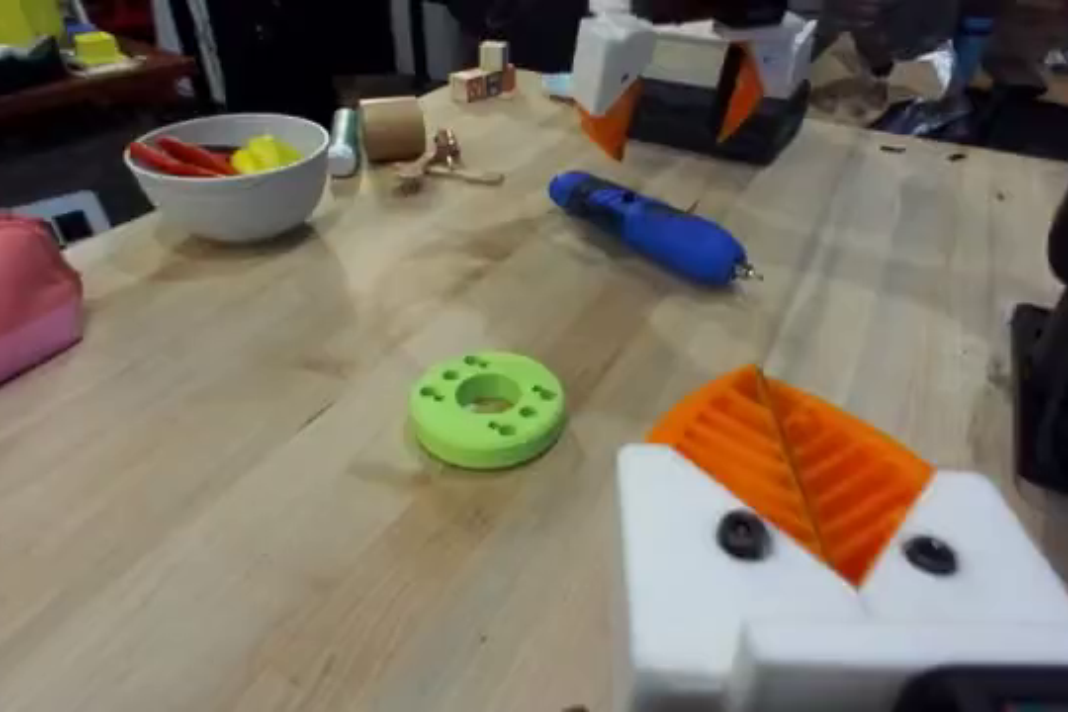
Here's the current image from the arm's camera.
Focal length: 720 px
(1) Hey, how wide's the green disc @ column 485, row 398, in cm?
Solution: ~8.5 centimetres
